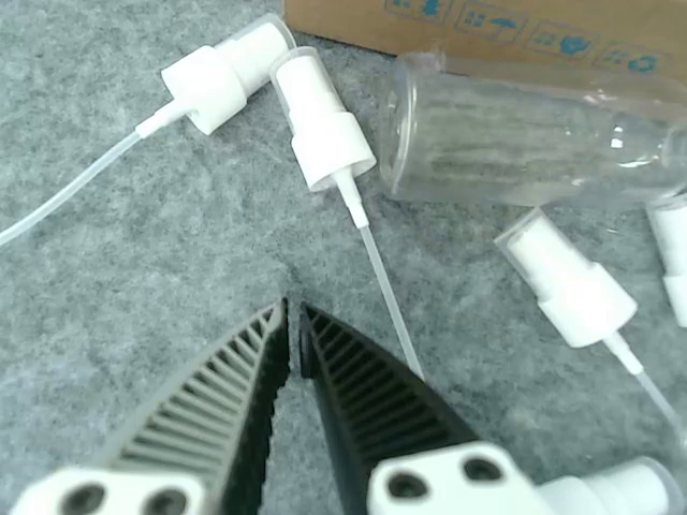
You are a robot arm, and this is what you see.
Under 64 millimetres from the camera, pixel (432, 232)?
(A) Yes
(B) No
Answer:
(B) No
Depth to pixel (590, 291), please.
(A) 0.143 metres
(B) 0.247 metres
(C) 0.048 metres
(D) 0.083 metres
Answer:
(A) 0.143 metres
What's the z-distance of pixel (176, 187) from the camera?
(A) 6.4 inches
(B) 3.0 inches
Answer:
(A) 6.4 inches
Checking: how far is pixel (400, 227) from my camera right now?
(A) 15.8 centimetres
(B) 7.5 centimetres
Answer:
(A) 15.8 centimetres
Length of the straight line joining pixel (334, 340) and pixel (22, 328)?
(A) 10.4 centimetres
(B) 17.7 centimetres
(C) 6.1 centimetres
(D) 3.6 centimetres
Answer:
(A) 10.4 centimetres
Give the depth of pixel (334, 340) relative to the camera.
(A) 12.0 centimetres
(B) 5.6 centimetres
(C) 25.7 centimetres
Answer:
(A) 12.0 centimetres
